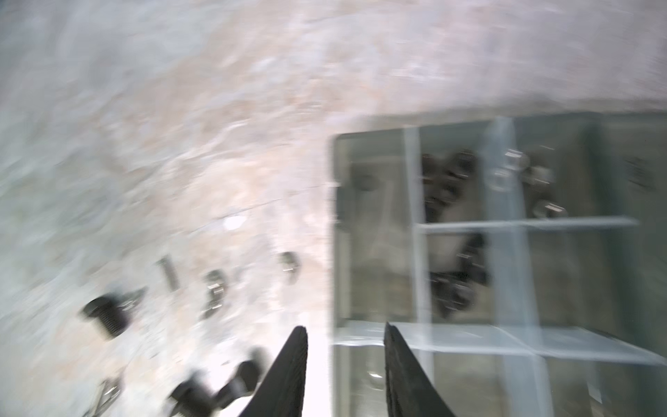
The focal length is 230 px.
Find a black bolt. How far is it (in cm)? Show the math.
Position in the image: (103, 309)
Edges: (92, 301), (125, 329)
Size in pixels = sqrt((125 - 92)^2 + (329 - 301)^2) = 43 px
True size ≈ 4.3 cm
Distance from the camera = focal length * true size / size in pixels = 230 * 4.3 / 43 = 23.0 cm
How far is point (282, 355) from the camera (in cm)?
7.7
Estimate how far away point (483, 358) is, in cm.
18.8
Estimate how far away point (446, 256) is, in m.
0.206
